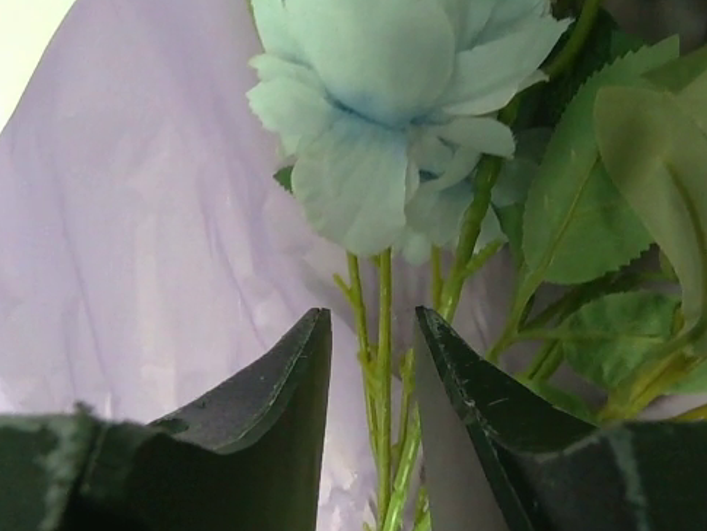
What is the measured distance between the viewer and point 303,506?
95mm

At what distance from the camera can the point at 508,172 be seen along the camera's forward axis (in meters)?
0.155

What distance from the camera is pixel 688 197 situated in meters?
0.101

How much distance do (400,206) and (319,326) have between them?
3.3cm

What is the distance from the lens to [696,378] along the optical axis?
125 millimetres

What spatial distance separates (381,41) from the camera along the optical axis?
10.4 cm

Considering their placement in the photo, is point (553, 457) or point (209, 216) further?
point (209, 216)

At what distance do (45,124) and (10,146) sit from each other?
0.039 metres

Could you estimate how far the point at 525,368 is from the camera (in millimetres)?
160

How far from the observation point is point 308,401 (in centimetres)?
10.0

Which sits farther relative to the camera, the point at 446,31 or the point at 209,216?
the point at 209,216

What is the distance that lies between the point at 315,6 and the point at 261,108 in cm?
2.8

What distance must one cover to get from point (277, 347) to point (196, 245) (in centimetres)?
14.7

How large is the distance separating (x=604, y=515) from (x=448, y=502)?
51 millimetres

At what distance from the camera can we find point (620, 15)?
0.466 ft

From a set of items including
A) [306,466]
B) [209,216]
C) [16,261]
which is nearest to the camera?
[306,466]

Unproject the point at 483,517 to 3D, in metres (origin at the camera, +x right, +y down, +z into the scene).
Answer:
(0.013, 0.026, 0.058)

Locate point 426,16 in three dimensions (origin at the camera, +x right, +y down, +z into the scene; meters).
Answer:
(0.013, -0.045, 0.101)

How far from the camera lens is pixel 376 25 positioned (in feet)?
0.338

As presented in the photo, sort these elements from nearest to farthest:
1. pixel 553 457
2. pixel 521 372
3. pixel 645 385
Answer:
pixel 553 457 < pixel 645 385 < pixel 521 372

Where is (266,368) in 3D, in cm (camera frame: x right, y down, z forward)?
(-1.6, 1.8, 10.3)

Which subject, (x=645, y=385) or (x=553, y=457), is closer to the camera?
(x=553, y=457)

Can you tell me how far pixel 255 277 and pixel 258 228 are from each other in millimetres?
21
